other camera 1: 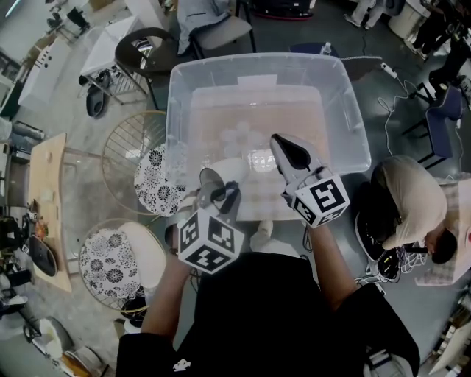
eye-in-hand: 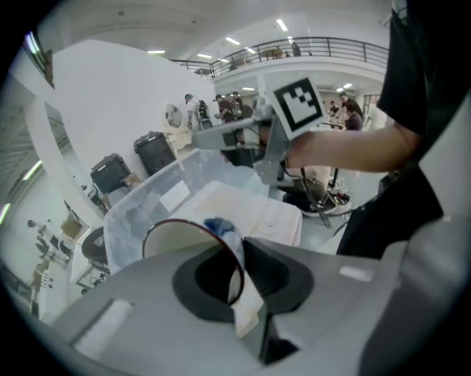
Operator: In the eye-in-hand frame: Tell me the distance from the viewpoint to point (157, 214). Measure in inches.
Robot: 18.0
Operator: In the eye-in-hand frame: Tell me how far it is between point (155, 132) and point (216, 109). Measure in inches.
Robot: 103.8
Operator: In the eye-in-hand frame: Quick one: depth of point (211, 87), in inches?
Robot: 117.5
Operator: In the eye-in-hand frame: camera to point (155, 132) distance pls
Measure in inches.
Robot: 60.6
